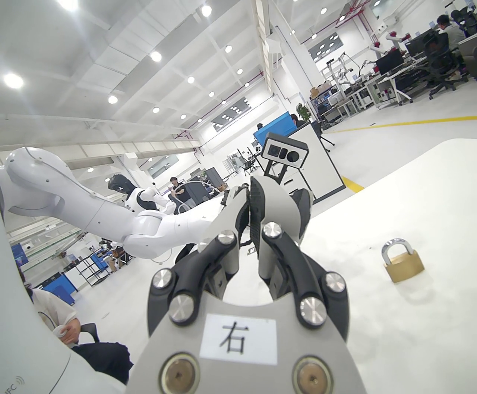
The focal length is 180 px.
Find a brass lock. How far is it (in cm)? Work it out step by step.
Pixel: (401, 262)
Edge pixels: (384, 267), (416, 250)
Span in the image = sqrt((416 - 384)^2 + (267 - 250)^2) = 36 px
Real span ≈ 4.5 cm
Depth = focal length * real span / span in the image = 180 * 4.5 / 36 = 22.5 cm
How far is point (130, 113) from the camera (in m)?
4.219
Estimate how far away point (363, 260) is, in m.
0.294
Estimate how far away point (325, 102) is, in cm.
518.7
